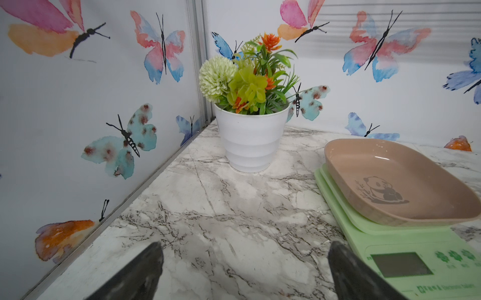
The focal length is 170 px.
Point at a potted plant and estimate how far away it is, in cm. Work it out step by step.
Pixel: (251, 140)
Edges: (240, 52), (277, 148)
Size in the image = √((277 − 240)² + (148 − 52)²) = 103 px
Real size ≈ 14.8 cm
Distance from the camera = focal length × real size ÷ size in the image = 170 × 14.8 ÷ 103 = 24.4 cm
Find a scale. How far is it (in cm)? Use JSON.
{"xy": [405, 249], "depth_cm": 18.5}
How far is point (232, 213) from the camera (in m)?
0.245
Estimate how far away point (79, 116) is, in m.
0.241
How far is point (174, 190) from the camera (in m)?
0.278
